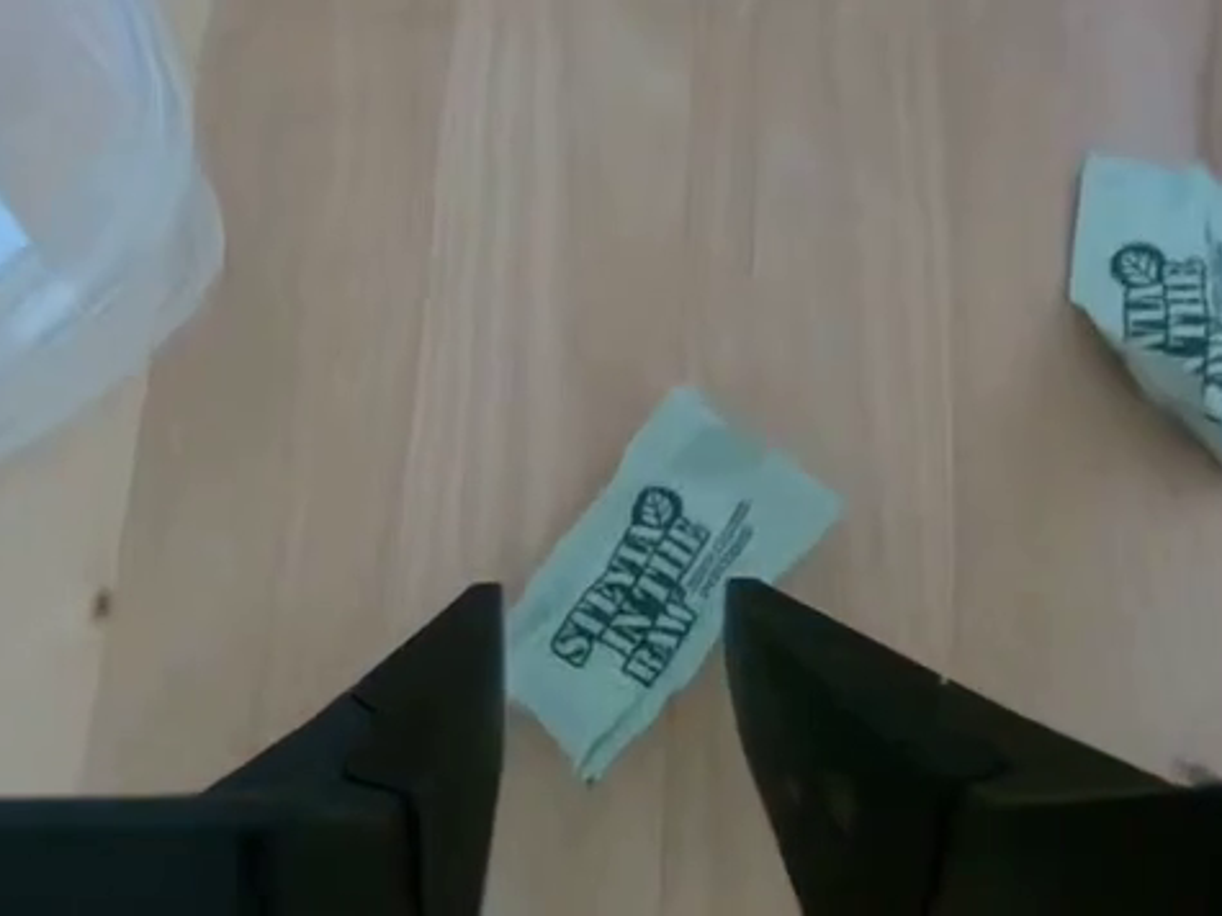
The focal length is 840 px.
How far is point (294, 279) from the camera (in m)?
0.143
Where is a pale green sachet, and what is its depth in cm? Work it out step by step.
Location: (711, 513)
Endpoints: (536, 716), (762, 445)
Size in the image = sqrt((762 - 536)^2 + (716 - 445)^2) = 353 px
Real size: about 5.7 cm
Distance = focal length * real size / size in the image = 840 * 5.7 / 353 = 13.6 cm
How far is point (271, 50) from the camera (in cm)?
15.2
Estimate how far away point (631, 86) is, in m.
0.151
